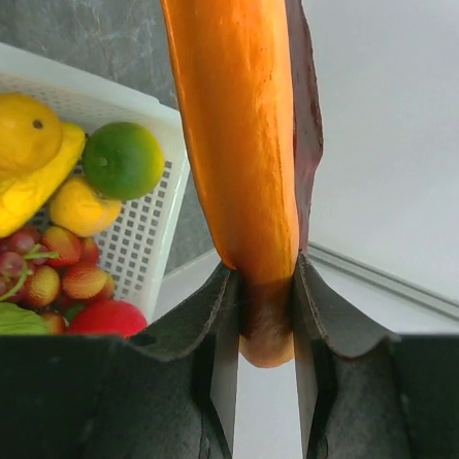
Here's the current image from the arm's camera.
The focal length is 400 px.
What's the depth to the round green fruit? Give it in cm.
Close to 36.0 cm.
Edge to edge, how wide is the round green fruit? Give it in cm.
I'd estimate 7.2 cm.
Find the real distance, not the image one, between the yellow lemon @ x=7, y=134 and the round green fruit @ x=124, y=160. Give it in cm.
I'd say 10.2 cm.
